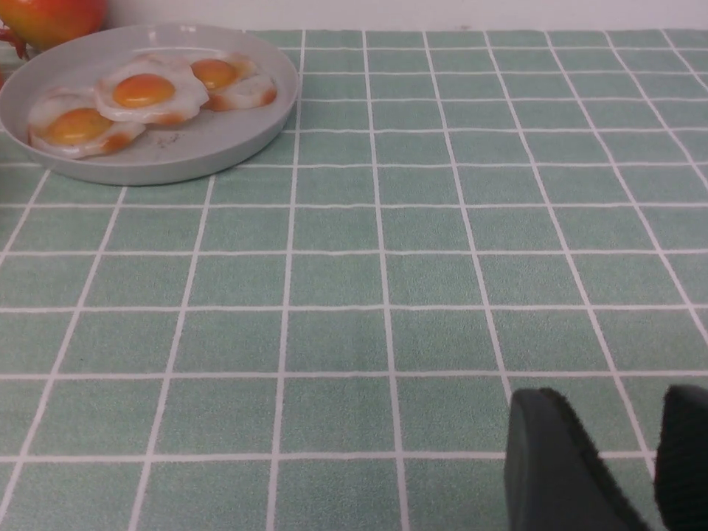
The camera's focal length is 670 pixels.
Q1. Camera distance of the surface at (107, 452)? Reply in plain English.
A1. The camera is 0.252 m from the surface at (107, 452).

Q2. Let me know how far beyond the surface at (202, 381) the surface at (523, 60) sits along the viewing direction. Reply in plain English.
A2. 0.230 m behind.

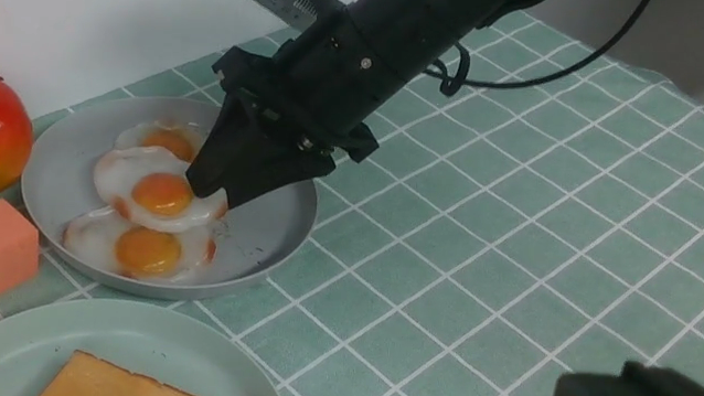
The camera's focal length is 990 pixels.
Q3. Camera distance of the surface at (234, 92)? Reply in plain English.
A3. The camera is 0.544 m from the surface at (234, 92).

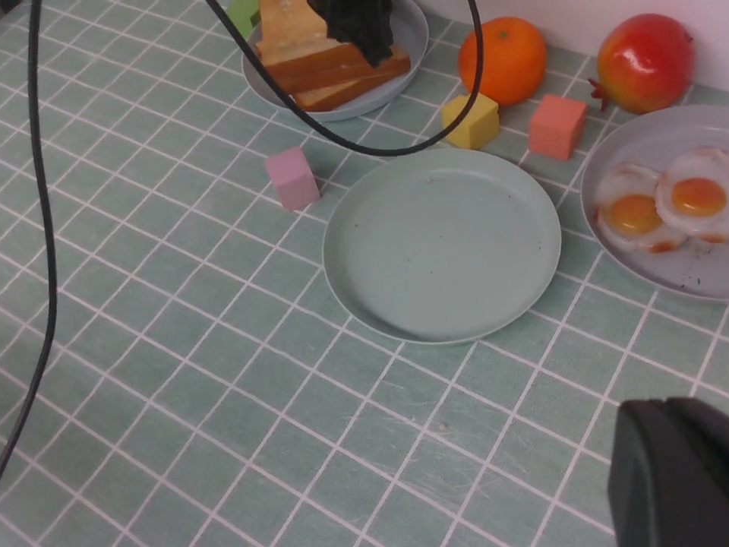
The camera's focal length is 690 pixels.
Q4. Camera distance of the surface at (503, 308)? Reply in plain English.
A4. The camera is 0.507 m from the surface at (503, 308).

